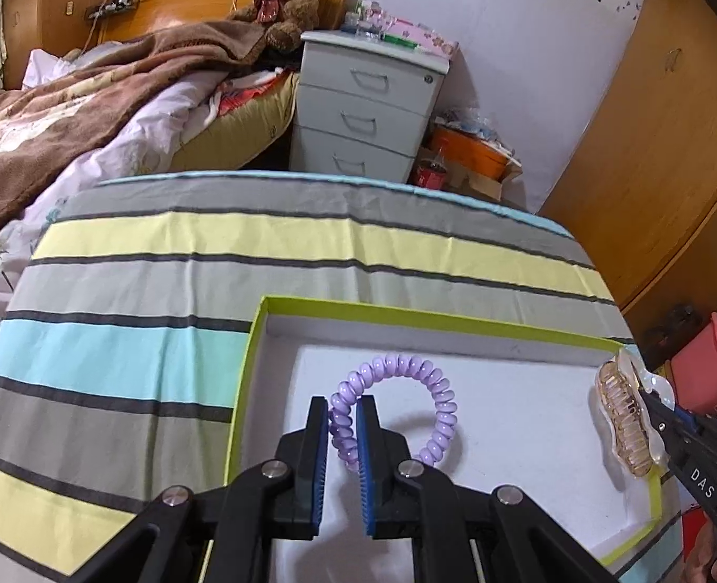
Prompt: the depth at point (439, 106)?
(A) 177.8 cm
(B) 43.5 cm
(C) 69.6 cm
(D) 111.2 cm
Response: (D)

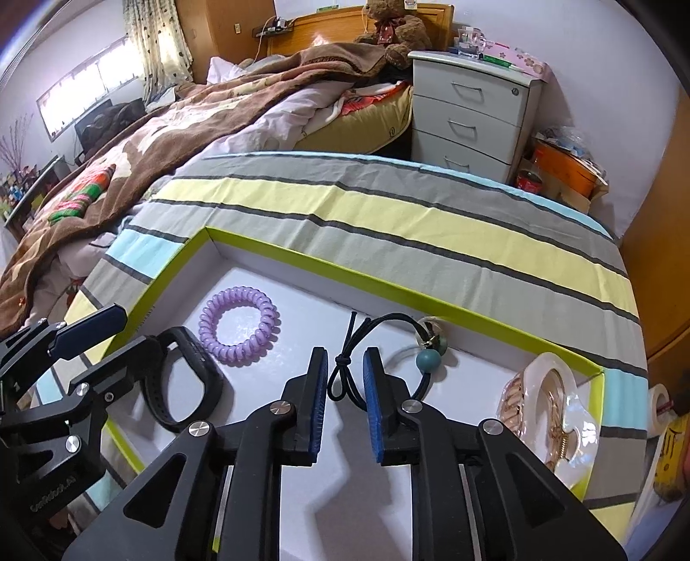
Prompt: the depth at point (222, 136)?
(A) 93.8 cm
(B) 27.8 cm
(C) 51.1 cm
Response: (C)

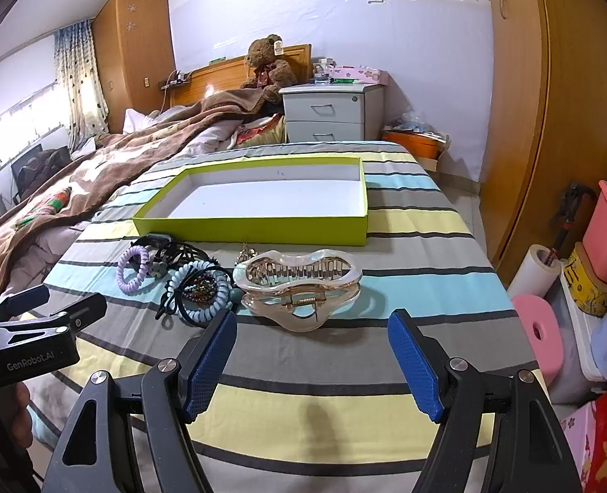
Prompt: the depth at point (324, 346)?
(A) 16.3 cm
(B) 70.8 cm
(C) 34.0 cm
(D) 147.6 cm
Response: (A)

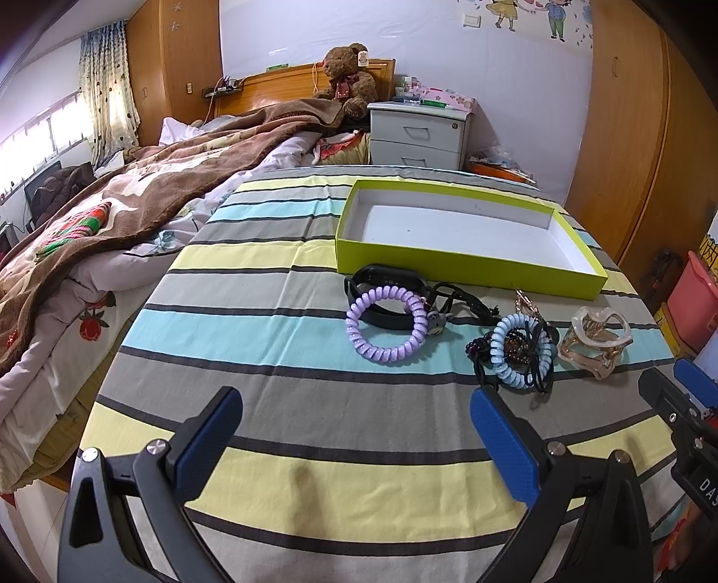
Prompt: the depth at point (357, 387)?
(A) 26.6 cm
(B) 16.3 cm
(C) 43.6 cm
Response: (B)

